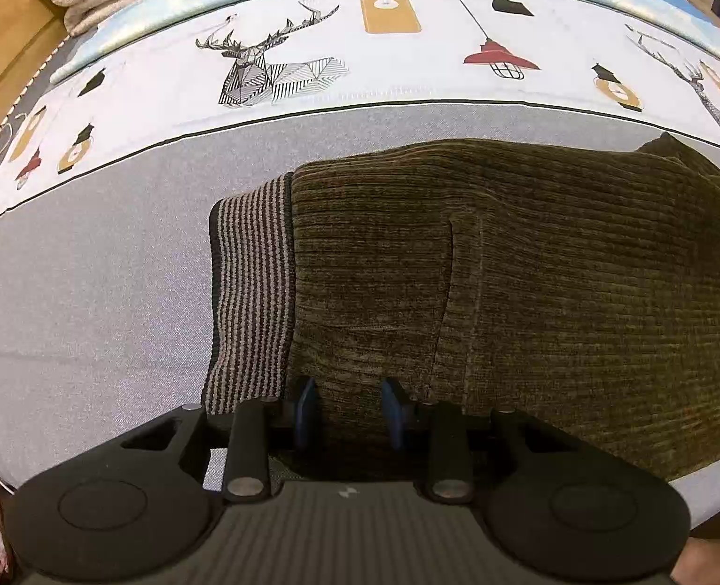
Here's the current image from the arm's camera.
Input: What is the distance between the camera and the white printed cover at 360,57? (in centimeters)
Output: 27.7 cm
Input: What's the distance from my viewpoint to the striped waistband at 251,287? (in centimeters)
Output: 15.1 cm
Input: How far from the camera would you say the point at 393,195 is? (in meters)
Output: 0.155 m
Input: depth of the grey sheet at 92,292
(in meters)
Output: 0.221 m
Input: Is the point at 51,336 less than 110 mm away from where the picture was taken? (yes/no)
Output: no
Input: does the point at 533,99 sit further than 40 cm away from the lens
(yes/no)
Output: no
